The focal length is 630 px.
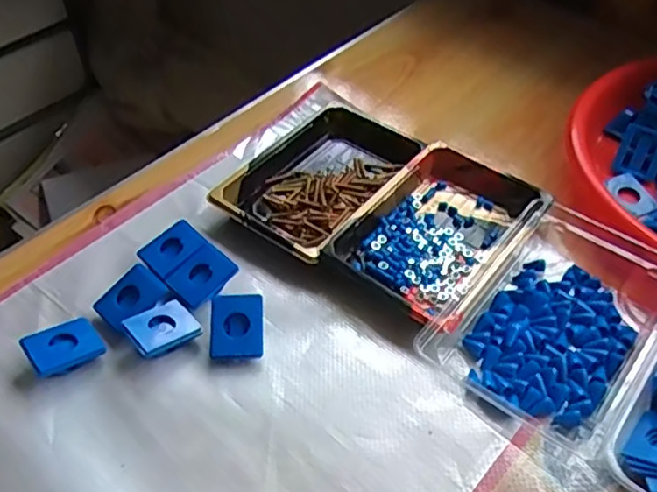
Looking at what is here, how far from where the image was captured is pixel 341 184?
0.526m

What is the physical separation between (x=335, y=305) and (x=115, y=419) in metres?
0.162

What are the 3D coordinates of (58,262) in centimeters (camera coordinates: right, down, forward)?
(-20.6, 1.2, 48.1)

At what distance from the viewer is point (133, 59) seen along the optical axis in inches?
47.47

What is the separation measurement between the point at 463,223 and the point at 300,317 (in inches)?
6.08

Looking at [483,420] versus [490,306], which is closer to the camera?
[483,420]

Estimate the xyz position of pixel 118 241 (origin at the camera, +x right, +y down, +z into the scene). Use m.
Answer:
(-0.164, -0.004, 0.493)

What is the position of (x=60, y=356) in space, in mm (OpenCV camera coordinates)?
(-170, 71, 402)

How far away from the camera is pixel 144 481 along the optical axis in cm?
36.1

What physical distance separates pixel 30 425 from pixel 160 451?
0.084 meters

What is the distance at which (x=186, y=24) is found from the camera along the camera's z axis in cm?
122.2

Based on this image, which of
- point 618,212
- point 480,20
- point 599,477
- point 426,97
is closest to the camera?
point 599,477

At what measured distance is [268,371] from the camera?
413 millimetres

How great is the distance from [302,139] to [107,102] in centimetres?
78.3

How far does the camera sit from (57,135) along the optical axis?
1.229 metres

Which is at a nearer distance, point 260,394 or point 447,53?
point 260,394

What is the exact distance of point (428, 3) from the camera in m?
0.759

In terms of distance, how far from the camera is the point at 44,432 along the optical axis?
380mm

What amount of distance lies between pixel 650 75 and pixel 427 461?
43.0cm

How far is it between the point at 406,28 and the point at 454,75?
9.6 centimetres

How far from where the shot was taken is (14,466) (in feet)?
1.187

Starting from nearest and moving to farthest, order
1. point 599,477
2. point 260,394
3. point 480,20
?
1. point 599,477
2. point 260,394
3. point 480,20
